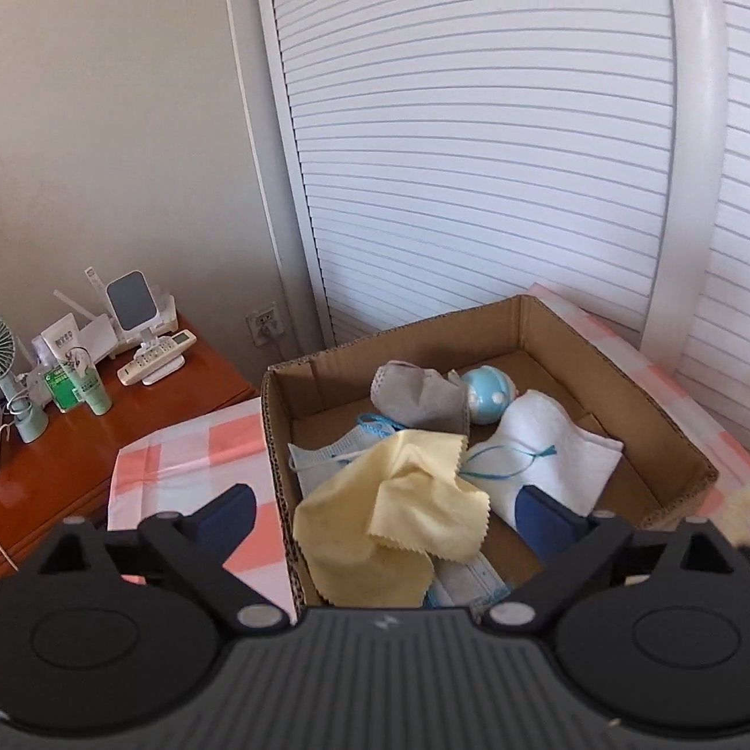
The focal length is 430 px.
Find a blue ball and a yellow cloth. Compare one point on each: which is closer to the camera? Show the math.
Blue ball: pixel (491, 389), depth ~ 32.2 cm
Yellow cloth: pixel (369, 529), depth ~ 24.1 cm
Comparison: 24.1 < 32.2
Answer: yellow cloth
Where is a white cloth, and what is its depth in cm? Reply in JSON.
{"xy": [574, 475], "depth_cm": 28.4}
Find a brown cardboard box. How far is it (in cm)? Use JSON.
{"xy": [315, 397], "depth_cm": 37.7}
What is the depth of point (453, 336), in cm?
39.0
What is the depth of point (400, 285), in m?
0.783
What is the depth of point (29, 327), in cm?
60.4
